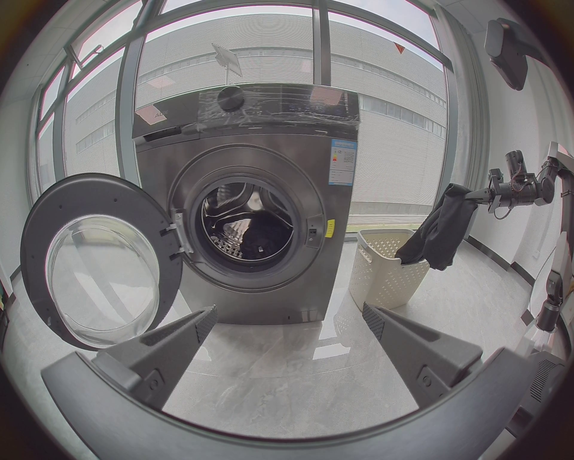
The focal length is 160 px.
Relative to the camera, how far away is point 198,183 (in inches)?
13.77

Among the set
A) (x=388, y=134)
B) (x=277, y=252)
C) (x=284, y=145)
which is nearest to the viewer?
(x=284, y=145)

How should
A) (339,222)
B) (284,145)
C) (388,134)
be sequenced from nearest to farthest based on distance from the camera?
(284,145), (339,222), (388,134)

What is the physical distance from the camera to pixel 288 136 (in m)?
0.310

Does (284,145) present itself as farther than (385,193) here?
No

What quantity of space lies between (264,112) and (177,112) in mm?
209

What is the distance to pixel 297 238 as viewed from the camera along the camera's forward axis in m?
0.433

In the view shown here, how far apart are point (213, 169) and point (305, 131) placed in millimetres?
233

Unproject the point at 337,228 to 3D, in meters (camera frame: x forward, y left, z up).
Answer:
(0.421, -0.142, 0.002)

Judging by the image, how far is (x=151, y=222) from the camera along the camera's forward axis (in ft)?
0.988

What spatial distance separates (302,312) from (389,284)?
0.389m

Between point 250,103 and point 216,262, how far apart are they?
0.442m

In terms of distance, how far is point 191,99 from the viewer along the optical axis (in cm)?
25.3

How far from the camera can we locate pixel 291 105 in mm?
277

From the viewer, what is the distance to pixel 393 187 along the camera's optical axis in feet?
3.943

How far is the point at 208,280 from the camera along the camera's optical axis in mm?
484

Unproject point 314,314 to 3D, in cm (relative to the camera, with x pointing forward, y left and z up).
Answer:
(59.6, -11.7, -35.8)

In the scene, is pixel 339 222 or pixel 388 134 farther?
pixel 388 134

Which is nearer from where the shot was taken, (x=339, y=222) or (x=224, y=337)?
(x=339, y=222)

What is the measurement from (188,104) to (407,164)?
1600 mm

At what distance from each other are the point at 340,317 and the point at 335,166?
2.165ft

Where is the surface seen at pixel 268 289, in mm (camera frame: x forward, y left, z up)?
(511, 63, -206)

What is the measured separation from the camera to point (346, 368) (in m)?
0.437
